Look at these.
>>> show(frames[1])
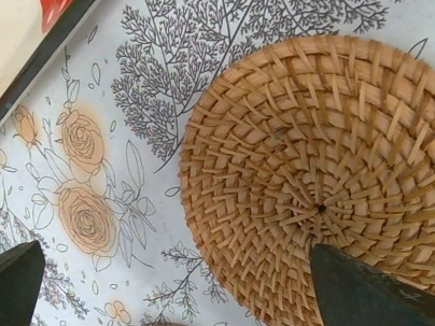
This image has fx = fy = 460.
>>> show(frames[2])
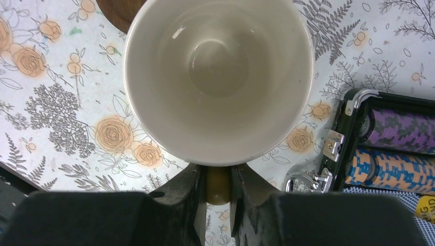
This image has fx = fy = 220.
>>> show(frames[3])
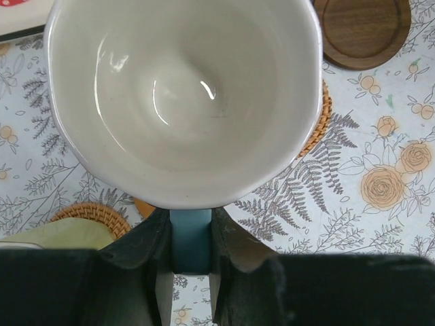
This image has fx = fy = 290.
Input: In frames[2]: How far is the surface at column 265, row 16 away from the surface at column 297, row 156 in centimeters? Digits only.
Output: 19.4
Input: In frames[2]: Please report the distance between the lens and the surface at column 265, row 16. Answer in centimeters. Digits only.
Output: 9.6
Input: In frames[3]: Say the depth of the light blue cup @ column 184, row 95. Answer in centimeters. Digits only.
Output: 12.1
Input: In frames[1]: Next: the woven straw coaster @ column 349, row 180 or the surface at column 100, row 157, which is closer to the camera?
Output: woven straw coaster @ column 349, row 180
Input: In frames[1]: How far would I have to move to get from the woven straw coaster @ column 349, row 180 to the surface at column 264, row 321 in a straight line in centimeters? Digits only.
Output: 6.6
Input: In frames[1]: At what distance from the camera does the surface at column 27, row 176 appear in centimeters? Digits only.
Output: 23.5
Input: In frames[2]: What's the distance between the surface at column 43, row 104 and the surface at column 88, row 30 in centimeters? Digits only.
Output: 9.1
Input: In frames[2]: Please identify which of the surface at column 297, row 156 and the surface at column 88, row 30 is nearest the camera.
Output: surface at column 88, row 30
